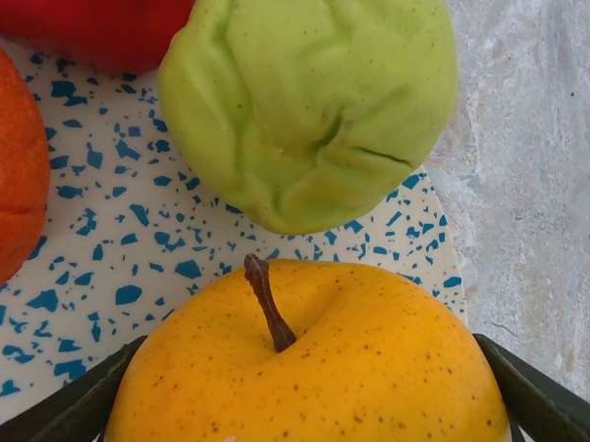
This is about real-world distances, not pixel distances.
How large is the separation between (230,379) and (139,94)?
8.6 centimetres

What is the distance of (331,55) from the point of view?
0.066 metres

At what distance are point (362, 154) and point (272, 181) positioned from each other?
2.1cm

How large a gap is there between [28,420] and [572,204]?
0.247m

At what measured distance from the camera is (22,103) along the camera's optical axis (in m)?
0.070

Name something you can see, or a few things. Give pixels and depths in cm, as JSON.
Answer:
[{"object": "speckled plate", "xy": [114, 245], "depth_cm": 10.5}, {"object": "green fruit", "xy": [309, 90], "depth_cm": 6.8}, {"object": "yellow fruit", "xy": [309, 372], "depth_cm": 6.1}, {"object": "orange fruit", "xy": [7, 158], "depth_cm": 6.2}, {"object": "red fruit", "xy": [85, 21], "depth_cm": 7.9}]

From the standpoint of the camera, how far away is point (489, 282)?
0.173 m

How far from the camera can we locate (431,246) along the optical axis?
147 millimetres

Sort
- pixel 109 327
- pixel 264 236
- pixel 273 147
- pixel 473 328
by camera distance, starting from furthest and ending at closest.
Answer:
pixel 473 328, pixel 264 236, pixel 109 327, pixel 273 147

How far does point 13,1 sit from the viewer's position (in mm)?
69

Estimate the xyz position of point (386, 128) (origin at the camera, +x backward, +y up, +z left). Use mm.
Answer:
(-72, 18, -17)

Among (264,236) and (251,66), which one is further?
(264,236)

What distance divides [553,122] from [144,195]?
0.701 feet

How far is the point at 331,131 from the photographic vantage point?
0.071 m

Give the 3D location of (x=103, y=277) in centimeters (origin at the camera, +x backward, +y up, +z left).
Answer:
(-10.4, -1.5, 5.2)

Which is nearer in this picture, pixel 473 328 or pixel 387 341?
pixel 387 341

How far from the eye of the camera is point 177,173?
114 mm

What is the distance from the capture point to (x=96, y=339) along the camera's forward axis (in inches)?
4.01
